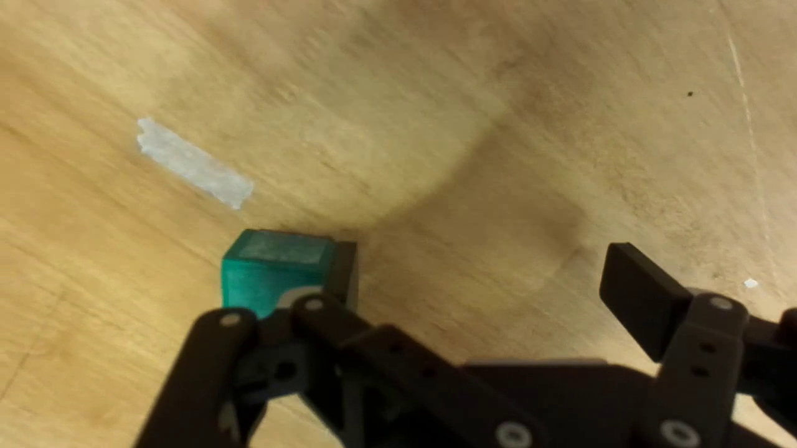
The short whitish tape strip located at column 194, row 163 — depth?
15.6 cm

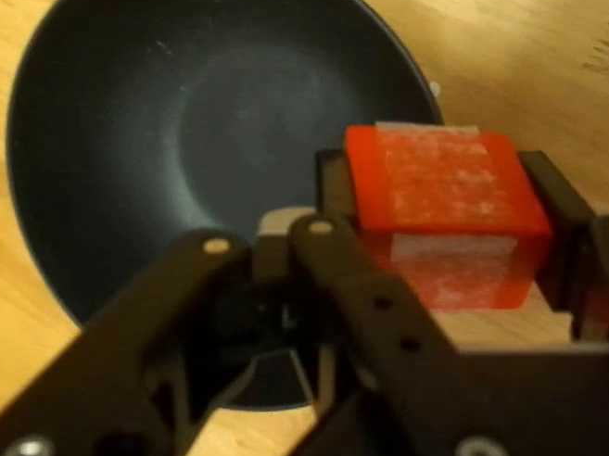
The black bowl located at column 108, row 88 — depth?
28.9 cm

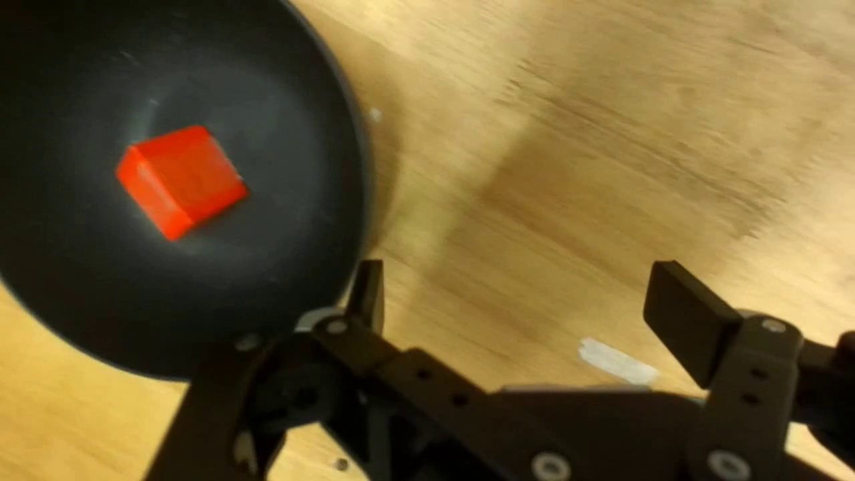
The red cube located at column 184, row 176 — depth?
22.0 cm

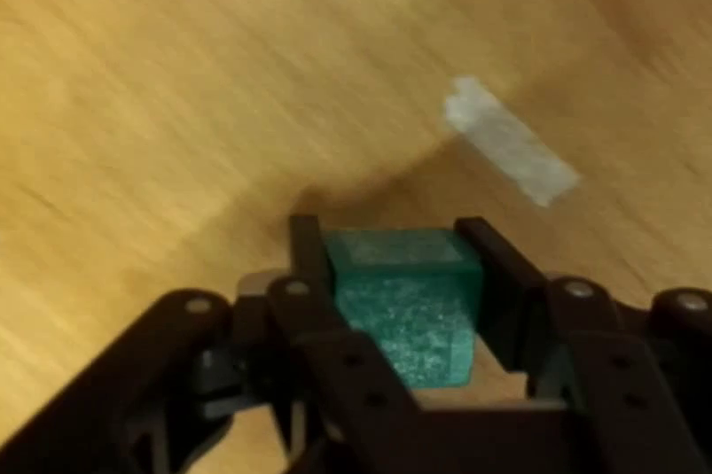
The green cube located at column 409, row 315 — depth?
14.6 cm

